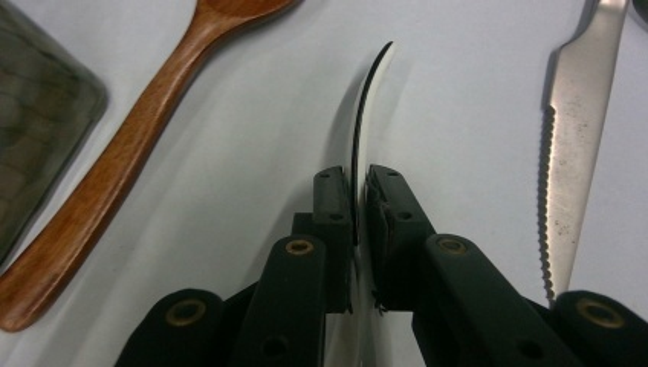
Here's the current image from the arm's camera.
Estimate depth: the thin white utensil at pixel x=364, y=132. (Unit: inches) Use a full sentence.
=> From the viewpoint of this photo, the thin white utensil at pixel x=364, y=132 is 4.4 in away.
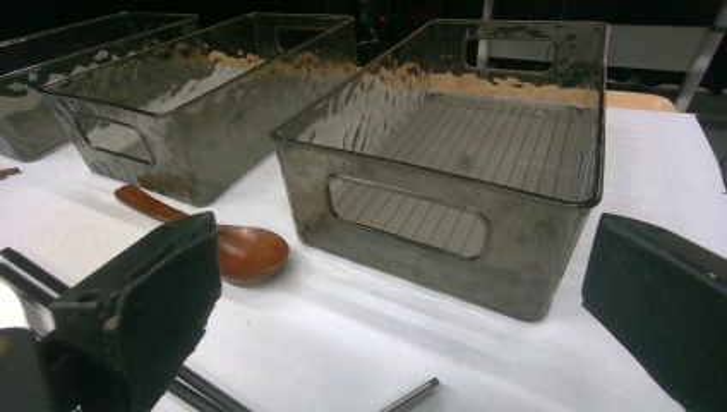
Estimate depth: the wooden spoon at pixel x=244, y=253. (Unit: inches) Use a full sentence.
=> From the viewpoint of this photo, the wooden spoon at pixel x=244, y=253 is 8.4 in away.
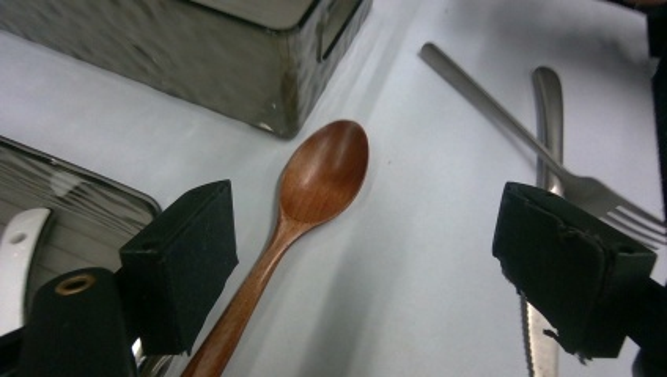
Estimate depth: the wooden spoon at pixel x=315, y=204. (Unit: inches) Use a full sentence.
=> From the viewpoint of this photo, the wooden spoon at pixel x=315, y=204 is 7.1 in away.
